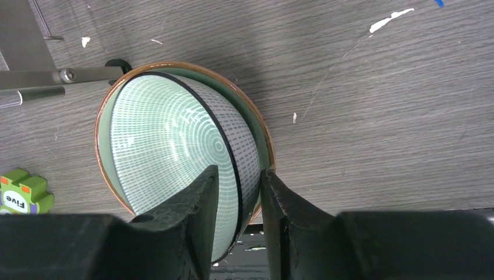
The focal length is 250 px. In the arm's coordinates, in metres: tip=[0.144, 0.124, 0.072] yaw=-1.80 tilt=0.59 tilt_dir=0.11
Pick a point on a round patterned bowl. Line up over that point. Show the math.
Round patterned bowl: at (172, 128)
Going straight down, the gripper lands at: (257, 140)
Gap right in the image ≈ -0.049 m
Gap up in the image ≈ 0.020 m
Image right, in the arm's axes = (cos(yaw), sin(yaw)) = (cos(-1.80), sin(-1.80)) = (-0.227, -0.974)
Image up, in the arm's axes = (-sin(yaw), cos(yaw)) = (0.974, -0.227)
Move = gap right × image right + gap up × image up = -0.049 × (-0.227, -0.974) + 0.020 × (0.974, -0.227) = (0.031, 0.043) m
Target = tip + move = (0.144, 0.124) + (0.031, 0.043) = (0.175, 0.167) m
Length of the move = √(0.031² + 0.043²) = 0.053 m
Lined up to begin with (within 0.02 m)? 0.053 ≥ 0.02, so no
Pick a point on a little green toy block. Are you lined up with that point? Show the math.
Little green toy block: at (26, 198)
Going straight down, the gripper lands at: (257, 140)
Gap right in the image ≈ -0.238 m
Gap up in the image ≈ -0.073 m
Image right, in the arm's axes = (cos(yaw), sin(yaw)) = (cos(-1.80), sin(-1.80)) = (-0.227, -0.974)
Image up, in the arm's axes = (-sin(yaw), cos(yaw)) = (0.974, -0.227)
Move = gap right × image right + gap up × image up = -0.238 × (-0.227, -0.974) + (-0.073) × (0.974, -0.227) = (-0.017, 0.248) m
Target = tip + move = (0.144, 0.124) + (-0.017, 0.248) = (0.127, 0.372) m
Length of the move = √((-0.017)² + 0.248²) = 0.249 m
Lined up (within 0.02 m)? 0.249 ≥ 0.02, so no
